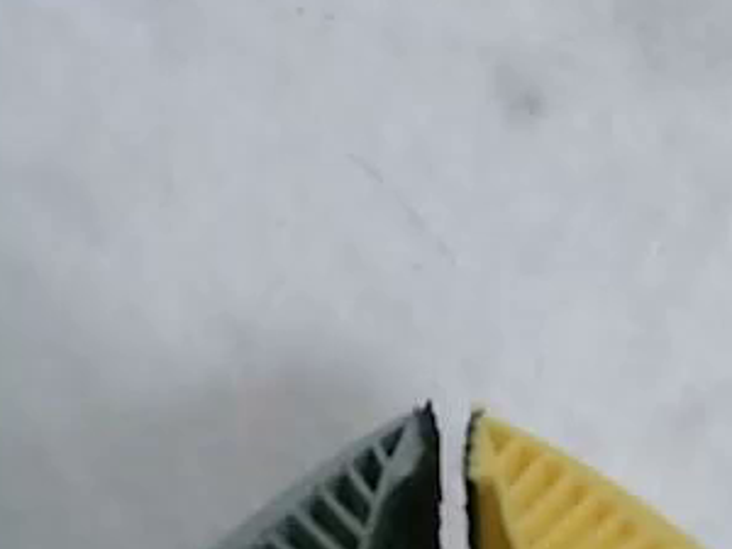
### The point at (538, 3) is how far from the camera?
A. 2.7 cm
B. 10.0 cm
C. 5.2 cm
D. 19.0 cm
D. 19.0 cm

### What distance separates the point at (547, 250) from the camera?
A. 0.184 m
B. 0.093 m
A. 0.184 m

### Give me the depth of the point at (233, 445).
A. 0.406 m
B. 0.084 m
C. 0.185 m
C. 0.185 m

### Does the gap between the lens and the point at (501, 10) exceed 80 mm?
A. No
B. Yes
B. Yes

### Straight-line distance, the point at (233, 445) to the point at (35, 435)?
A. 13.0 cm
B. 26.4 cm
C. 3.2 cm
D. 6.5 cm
C. 3.2 cm

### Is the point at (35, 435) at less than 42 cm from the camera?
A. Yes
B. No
A. Yes

